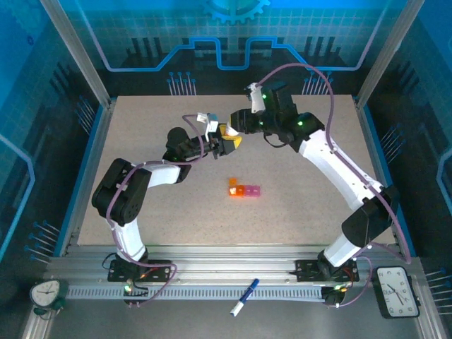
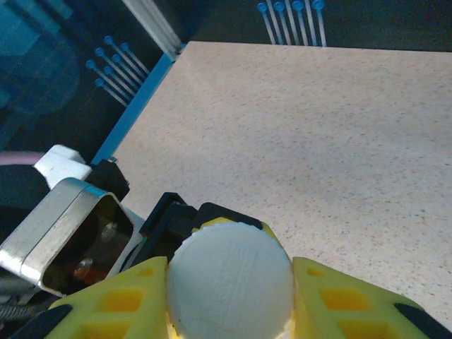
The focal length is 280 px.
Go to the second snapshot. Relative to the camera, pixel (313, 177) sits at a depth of 42cm.
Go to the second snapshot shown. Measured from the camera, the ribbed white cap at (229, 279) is 8cm away.
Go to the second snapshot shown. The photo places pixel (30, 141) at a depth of 58cm.
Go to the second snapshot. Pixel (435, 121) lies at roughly 38cm from the camera.
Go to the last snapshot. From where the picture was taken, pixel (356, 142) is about 41cm away.
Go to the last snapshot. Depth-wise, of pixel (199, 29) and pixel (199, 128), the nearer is pixel (199, 128).
